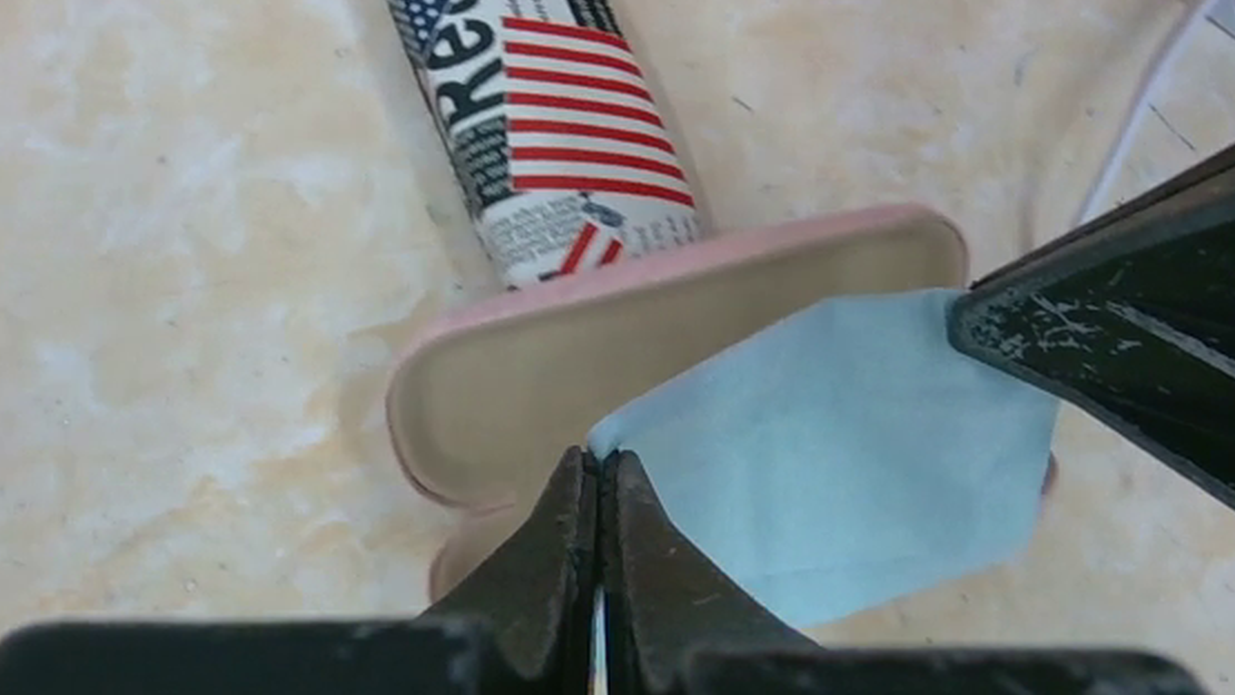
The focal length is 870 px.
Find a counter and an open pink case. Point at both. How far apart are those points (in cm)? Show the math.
Counter: at (121, 272), depth ≈ 24.7 cm
Open pink case: at (610, 350), depth ≈ 22.5 cm
Difference in the image plane ≈ 14.2 cm
Depth difference = 24.7 − 22.5 = 2.2 cm
Distance = √(difference in the image plane² + depth difference²) = √(14.2² + 2.2²) = 14.4 cm
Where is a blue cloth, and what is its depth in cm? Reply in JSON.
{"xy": [833, 451], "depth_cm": 18.1}
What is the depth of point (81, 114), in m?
0.258
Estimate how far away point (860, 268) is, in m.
0.231
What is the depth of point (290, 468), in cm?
23.8
